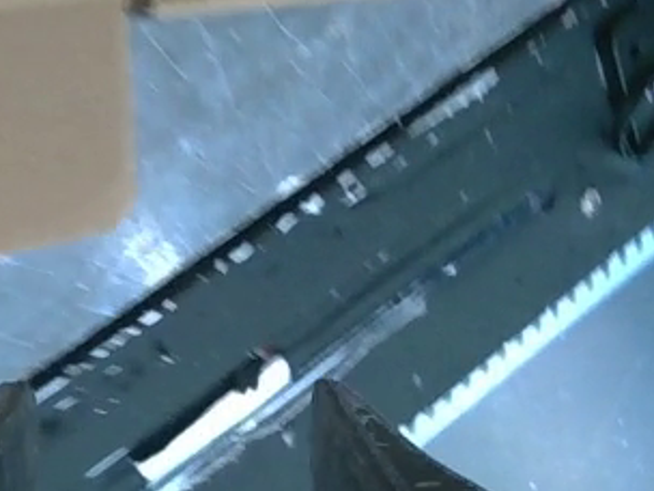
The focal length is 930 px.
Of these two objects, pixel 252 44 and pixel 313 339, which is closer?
pixel 252 44

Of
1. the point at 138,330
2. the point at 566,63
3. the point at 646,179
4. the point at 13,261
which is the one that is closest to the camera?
the point at 13,261

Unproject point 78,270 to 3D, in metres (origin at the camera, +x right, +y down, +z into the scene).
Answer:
(-0.083, 0.008, 0.303)

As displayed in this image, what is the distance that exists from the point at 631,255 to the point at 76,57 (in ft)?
1.02

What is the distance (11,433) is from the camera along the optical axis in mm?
117

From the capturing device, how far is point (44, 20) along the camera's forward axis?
21.6cm

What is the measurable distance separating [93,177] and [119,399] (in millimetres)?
126

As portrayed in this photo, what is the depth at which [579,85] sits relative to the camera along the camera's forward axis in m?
0.41

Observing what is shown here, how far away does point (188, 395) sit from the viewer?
1.108 ft

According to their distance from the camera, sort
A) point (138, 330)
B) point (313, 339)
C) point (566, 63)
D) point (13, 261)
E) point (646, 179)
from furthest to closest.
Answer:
point (646, 179) → point (566, 63) → point (313, 339) → point (138, 330) → point (13, 261)

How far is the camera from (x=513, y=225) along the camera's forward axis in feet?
1.33

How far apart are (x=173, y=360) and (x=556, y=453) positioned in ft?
0.70

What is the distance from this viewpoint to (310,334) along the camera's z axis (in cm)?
36.3

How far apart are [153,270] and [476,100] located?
0.488ft

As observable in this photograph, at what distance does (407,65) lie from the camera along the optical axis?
360 millimetres

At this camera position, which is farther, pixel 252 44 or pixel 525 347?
pixel 525 347

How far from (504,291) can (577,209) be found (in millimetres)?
49

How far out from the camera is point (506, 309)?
0.41 metres

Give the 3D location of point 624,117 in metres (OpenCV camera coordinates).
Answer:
(0.123, -0.053, 0.419)

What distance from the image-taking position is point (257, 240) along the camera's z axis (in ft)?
1.11

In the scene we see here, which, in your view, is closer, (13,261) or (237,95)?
(13,261)

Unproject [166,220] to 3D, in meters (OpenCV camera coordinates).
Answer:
(-0.056, -0.008, 0.318)
